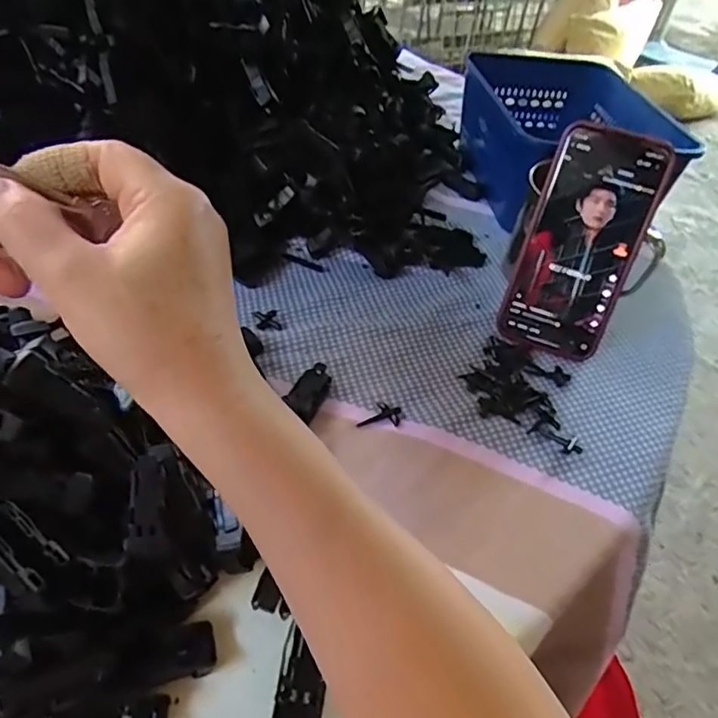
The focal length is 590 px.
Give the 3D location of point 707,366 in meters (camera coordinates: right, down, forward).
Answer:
(1.052, 0.022, 1.784)

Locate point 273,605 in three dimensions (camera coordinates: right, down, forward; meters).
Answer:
(-0.040, 0.117, 0.281)

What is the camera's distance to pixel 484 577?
313 millimetres

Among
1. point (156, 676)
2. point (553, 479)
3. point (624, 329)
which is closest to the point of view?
point (156, 676)

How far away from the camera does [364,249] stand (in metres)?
0.50

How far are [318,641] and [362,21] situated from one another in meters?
0.70

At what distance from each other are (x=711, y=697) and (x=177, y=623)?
3.771 feet

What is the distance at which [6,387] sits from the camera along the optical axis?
0.26 metres

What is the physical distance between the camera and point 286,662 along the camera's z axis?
0.27 meters

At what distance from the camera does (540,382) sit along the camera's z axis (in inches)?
16.65

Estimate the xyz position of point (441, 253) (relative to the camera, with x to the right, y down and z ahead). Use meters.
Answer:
(0.073, -0.094, 0.525)

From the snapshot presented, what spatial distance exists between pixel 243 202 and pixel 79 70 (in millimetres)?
146

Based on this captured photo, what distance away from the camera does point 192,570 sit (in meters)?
0.28

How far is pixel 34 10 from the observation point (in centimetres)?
47.3

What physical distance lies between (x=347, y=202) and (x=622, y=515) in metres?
0.31

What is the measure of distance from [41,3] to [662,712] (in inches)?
51.29

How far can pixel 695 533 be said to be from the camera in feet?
4.28

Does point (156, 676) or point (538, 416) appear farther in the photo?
point (538, 416)

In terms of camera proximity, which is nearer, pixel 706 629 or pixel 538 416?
pixel 538 416

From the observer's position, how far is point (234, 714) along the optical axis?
0.26 m

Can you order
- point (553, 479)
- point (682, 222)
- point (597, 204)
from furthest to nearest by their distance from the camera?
point (682, 222) > point (597, 204) > point (553, 479)

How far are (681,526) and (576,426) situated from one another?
3.702 feet
